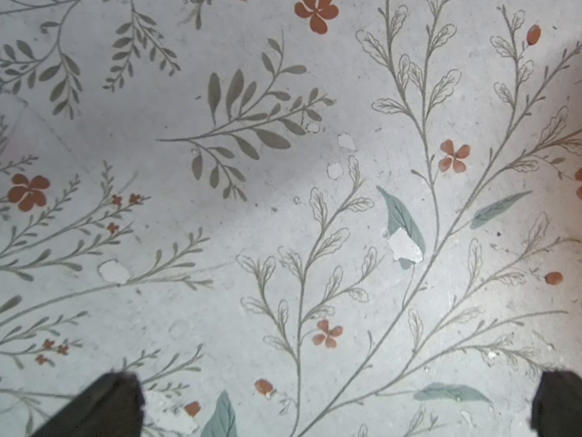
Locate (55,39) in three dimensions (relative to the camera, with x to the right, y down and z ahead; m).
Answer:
(-0.085, -0.062, 0.166)

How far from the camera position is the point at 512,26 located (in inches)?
6.15

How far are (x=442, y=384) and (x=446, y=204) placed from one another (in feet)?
0.241

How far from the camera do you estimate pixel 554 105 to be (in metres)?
0.163

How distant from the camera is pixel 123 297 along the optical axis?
18.7 centimetres

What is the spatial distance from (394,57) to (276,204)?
0.072 meters

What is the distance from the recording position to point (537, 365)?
0.188 metres

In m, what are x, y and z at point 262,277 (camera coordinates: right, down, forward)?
(-0.010, 0.021, 0.184)

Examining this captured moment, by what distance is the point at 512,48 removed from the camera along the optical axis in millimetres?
158

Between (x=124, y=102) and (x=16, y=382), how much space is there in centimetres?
11.0

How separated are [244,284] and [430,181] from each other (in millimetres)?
85

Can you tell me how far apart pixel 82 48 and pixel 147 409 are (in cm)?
13.4

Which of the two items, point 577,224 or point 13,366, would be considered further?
point 13,366

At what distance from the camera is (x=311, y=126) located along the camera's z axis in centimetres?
17.0

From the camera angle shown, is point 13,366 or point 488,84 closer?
point 488,84

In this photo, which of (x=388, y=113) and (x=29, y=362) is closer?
(x=388, y=113)

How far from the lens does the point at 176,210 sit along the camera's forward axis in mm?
179

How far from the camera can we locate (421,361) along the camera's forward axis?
0.189 metres

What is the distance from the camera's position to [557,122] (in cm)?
16.4

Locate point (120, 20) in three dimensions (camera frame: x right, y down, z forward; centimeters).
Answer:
(-6.2, -6.9, 16.4)

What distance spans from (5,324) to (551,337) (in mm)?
221
